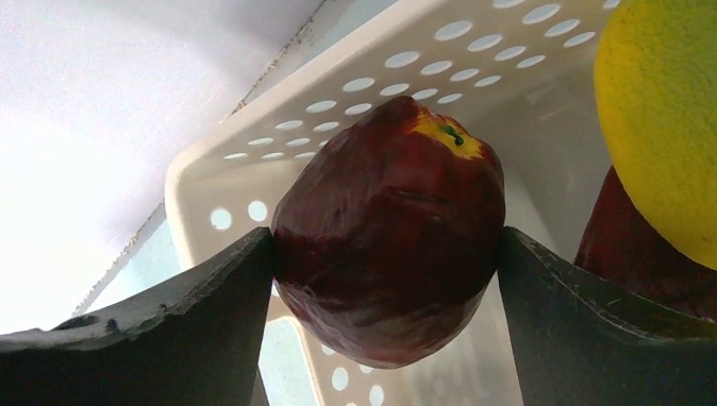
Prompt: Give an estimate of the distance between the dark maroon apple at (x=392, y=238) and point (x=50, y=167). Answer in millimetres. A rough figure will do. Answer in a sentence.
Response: In the real scene, the dark maroon apple at (x=392, y=238) and point (x=50, y=167) are separated by 240 millimetres, point to point.

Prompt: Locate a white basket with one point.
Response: (x=381, y=69)

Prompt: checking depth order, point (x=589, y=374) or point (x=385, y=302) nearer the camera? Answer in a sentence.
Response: Of point (x=589, y=374) and point (x=385, y=302), the camera is closer to point (x=589, y=374).

